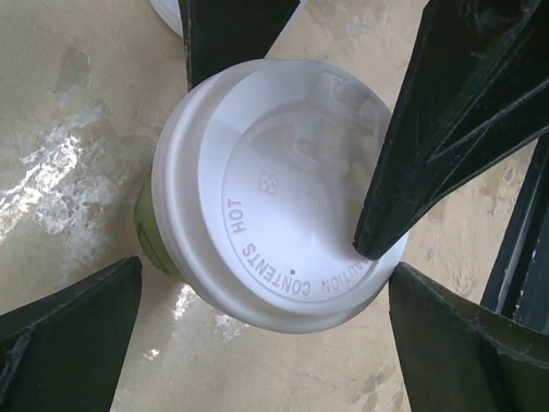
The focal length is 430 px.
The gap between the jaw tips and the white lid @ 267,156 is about 4.5cm.
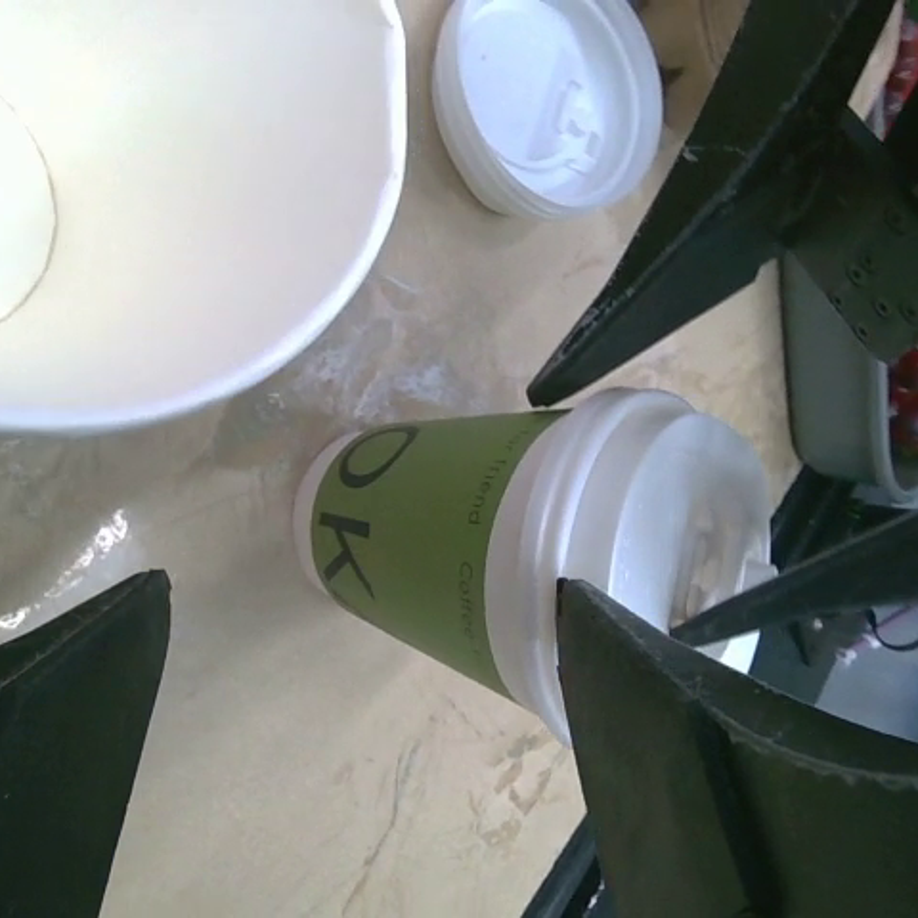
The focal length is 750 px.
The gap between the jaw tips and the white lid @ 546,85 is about 22.5cm.
